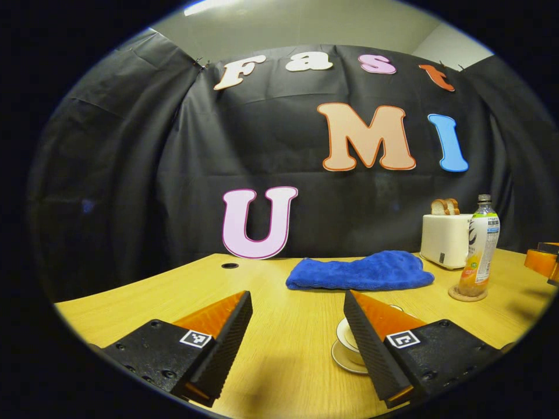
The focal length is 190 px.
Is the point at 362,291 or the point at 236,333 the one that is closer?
the point at 236,333

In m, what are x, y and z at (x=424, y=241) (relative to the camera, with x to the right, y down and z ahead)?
(0.510, 0.131, 0.507)

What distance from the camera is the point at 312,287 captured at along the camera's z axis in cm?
38.0

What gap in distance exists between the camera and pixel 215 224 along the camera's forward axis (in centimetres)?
74.7

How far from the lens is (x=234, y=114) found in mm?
750

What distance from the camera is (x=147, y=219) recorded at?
0.604 meters

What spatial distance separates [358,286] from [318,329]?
0.153m

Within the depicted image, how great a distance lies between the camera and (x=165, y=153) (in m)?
0.671

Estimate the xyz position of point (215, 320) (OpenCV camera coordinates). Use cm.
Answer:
(-4.1, 7.5, 8.9)

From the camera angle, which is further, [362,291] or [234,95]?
[234,95]

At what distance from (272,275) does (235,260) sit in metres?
0.219

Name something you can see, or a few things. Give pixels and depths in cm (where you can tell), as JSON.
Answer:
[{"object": "blue cloth", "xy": [361, 271], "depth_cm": 37.3}, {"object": "teacup", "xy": [347, 337], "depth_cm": 11.8}, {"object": "toaster", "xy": [444, 240], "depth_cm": 38.7}, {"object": "bottle", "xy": [479, 247]}]

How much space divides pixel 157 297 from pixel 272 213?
514 millimetres

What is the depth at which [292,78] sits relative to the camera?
2.224 feet

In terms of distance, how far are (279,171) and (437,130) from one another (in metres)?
0.741

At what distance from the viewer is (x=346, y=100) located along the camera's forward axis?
62.5cm

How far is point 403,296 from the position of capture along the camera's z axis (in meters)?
0.276

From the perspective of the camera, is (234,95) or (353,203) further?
(234,95)
